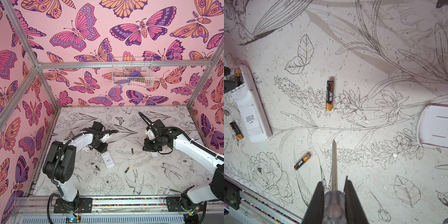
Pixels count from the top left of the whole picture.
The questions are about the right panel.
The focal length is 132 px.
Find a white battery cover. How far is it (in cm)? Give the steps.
Pixel: (437, 127)
Edge pixels: (439, 146), (442, 104)
Size in the image = √((442 - 439)² + (146 - 104)²) = 42 px
Actual size ≈ 5.1 cm
Distance = focal length · actual size / size in the image = 132 · 5.1 / 42 = 16.0 cm
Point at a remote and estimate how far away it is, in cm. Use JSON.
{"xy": [251, 113], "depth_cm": 26.3}
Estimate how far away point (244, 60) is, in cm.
26.4
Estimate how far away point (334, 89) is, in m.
0.204
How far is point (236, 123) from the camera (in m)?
0.316
